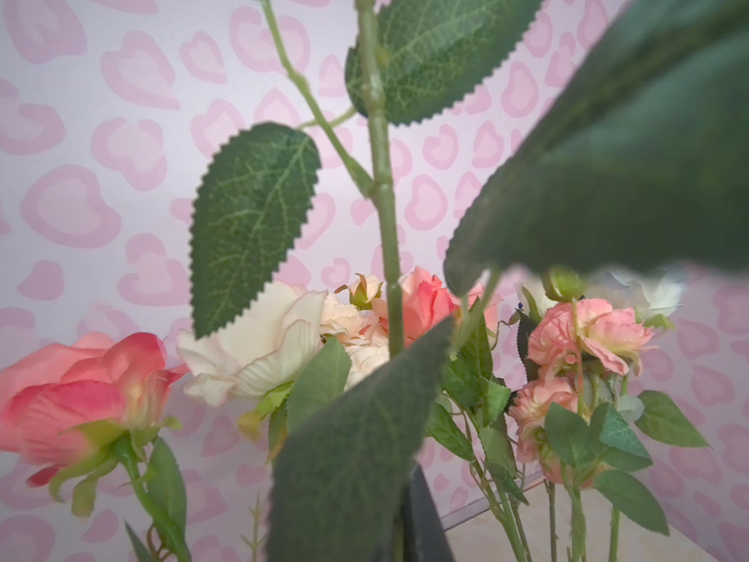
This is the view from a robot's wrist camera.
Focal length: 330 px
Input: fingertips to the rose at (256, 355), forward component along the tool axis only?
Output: 7.2 cm
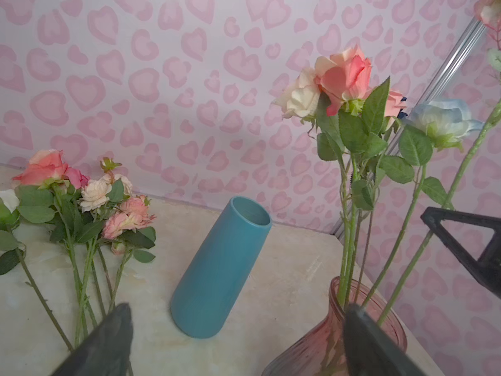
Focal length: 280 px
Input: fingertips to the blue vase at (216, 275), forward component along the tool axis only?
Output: 23.4 cm
